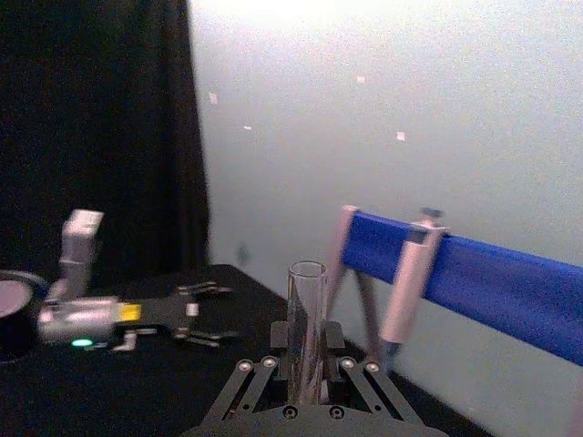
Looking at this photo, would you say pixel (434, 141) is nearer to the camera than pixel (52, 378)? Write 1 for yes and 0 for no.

1

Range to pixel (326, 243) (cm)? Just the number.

66.5

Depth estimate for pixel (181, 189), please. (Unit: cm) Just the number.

105.0

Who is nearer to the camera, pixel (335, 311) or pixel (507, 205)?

pixel (507, 205)

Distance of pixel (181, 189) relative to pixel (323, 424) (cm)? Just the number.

101.9

